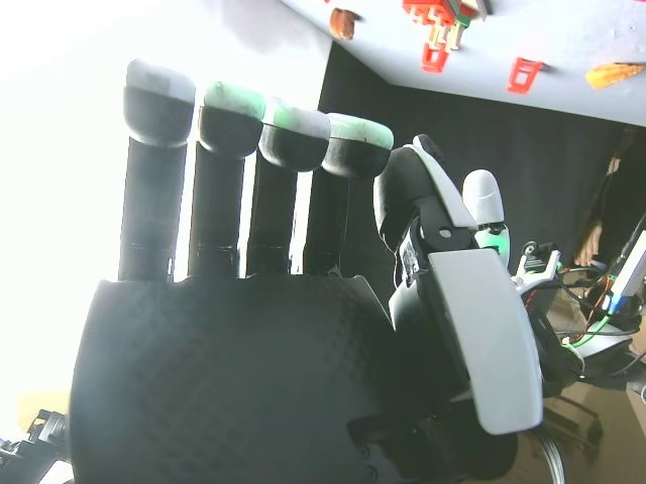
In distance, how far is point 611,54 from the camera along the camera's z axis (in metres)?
0.35

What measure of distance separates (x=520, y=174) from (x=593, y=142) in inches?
6.01

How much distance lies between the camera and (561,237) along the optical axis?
0.77 metres

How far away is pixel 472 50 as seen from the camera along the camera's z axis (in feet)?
1.52

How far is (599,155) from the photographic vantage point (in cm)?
68.1

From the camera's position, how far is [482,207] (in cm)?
32.2

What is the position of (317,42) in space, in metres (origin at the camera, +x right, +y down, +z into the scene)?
(-0.016, -0.379, 0.570)

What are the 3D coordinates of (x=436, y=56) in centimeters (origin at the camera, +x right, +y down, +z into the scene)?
(15.8, -27.8, 44.6)

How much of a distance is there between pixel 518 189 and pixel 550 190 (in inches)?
2.70

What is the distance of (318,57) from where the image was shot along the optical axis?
58.5cm

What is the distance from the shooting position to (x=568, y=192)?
28.36 inches

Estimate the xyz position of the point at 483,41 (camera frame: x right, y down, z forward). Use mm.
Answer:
(217, -288, 424)

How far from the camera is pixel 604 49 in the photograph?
13.71 inches

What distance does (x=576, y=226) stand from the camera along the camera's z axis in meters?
0.77
